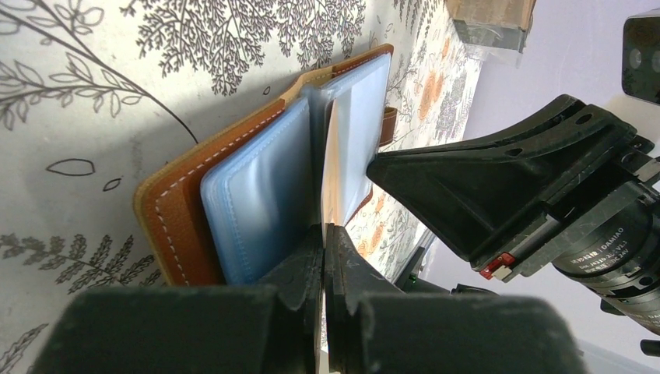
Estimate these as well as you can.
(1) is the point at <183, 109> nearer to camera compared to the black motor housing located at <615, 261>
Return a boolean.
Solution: True
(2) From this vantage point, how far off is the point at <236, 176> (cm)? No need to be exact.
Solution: 9 cm
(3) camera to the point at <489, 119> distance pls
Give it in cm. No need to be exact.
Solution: 64 cm
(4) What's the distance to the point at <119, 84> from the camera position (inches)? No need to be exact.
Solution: 3 in
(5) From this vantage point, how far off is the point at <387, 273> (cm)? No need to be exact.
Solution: 40 cm
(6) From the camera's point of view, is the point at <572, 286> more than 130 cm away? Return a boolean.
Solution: False
